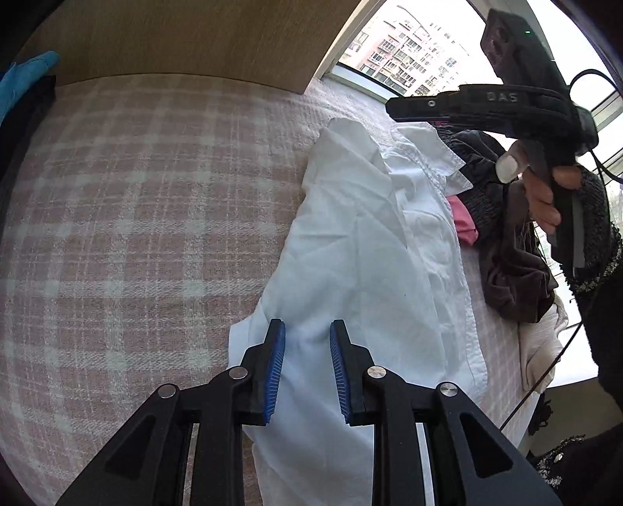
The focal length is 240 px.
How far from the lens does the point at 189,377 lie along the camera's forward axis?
0.108 metres

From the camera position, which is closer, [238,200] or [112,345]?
[112,345]

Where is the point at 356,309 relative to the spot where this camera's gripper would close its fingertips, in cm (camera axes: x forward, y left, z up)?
(0.6, -2.8, 0.8)

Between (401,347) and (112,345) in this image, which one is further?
(401,347)

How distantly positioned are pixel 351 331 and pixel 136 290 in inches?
5.00

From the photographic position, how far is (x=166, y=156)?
14.9 cm

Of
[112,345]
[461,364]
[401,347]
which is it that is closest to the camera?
[112,345]

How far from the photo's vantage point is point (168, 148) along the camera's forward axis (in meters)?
0.152

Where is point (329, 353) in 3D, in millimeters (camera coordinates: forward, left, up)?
(123, -11, -49)

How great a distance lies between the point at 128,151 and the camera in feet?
0.441

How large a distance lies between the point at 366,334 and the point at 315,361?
3.6 cm

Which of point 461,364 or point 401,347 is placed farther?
point 461,364

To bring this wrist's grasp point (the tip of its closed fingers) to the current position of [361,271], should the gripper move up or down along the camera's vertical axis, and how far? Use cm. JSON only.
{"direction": "up", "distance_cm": 3.0}

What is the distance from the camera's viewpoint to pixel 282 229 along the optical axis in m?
0.170

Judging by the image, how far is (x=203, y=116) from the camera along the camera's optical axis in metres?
0.179

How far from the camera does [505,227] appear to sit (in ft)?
0.905

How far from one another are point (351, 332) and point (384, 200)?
0.315ft

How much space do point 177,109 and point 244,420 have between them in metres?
0.246

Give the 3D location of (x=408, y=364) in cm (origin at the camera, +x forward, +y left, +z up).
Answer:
(14.0, -6.7, -6.8)

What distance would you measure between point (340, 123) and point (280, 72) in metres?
0.133

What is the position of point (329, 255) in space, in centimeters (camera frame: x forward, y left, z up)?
(13.8, -1.2, 0.4)

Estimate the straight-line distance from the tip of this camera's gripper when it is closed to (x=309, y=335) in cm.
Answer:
0.9

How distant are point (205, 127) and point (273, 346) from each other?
0.625 ft

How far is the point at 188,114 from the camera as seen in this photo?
17.2 centimetres

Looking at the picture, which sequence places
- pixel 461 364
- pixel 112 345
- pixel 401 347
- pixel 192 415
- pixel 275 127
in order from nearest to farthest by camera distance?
pixel 192 415
pixel 112 345
pixel 401 347
pixel 461 364
pixel 275 127

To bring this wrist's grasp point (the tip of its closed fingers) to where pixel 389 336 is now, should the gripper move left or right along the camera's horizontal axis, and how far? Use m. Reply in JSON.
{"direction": "right", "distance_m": 0.051}

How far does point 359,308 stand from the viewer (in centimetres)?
13.7
